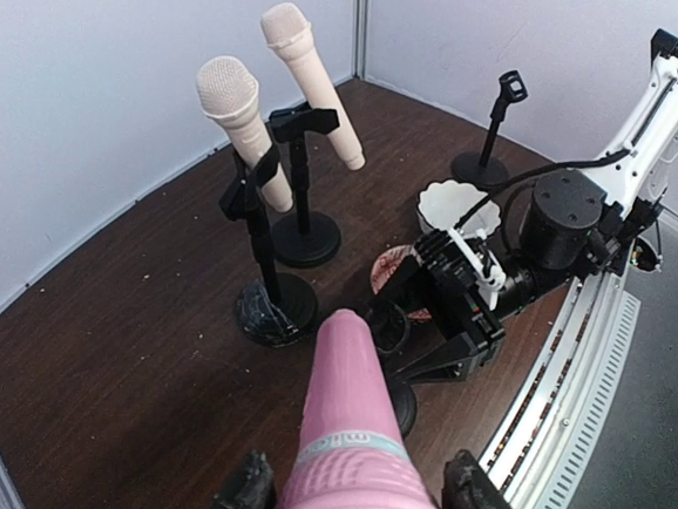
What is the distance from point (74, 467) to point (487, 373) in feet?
1.797

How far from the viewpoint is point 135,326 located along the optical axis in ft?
1.681

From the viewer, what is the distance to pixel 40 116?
47.9 centimetres

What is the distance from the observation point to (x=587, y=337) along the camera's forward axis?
490mm

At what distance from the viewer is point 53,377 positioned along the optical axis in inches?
17.81

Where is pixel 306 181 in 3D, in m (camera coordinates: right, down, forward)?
(-0.043, -0.098, 0.520)

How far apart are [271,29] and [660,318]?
2.304 feet

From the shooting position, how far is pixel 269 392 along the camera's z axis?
0.456m

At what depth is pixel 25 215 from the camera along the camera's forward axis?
0.528 m

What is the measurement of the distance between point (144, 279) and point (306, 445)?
551 mm

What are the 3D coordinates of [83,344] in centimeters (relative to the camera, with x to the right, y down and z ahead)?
(-37.7, 12.8, 49.0)

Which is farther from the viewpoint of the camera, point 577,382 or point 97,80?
point 97,80

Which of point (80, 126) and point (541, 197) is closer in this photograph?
point (541, 197)

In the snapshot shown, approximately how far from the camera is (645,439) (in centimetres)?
37.9

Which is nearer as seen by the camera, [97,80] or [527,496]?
[527,496]

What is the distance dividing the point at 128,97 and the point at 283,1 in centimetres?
39.3

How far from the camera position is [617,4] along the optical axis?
52.2 cm
